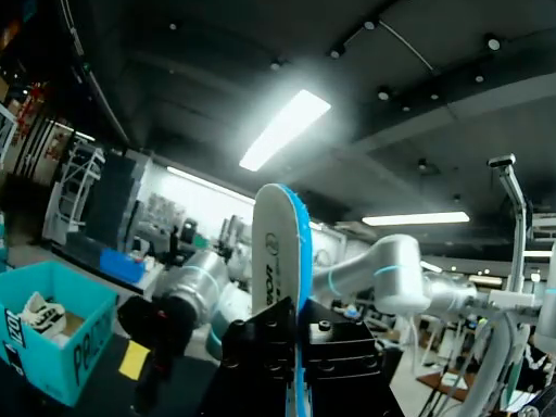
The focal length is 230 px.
Q: Need depth of the spot at pixel x=242, y=148 from the camera.
A: It's roughly 3.74 m from the lens.
Q: What's the distance from my viewpoint to the spot at pixel x=198, y=34?
A: 1.75 m.
Q: depth of the spot at pixel x=251, y=72
A: The spot at pixel x=251, y=72 sits about 2.17 m away.
Q: Which is nearer to us in this shot, the spot at pixel x=395, y=311 or the spot at pixel x=409, y=380?
A: The closer one is the spot at pixel x=395, y=311.
Q: Find the depth of the spot at pixel x=274, y=138.
A: The spot at pixel x=274, y=138 sits about 2.39 m away.
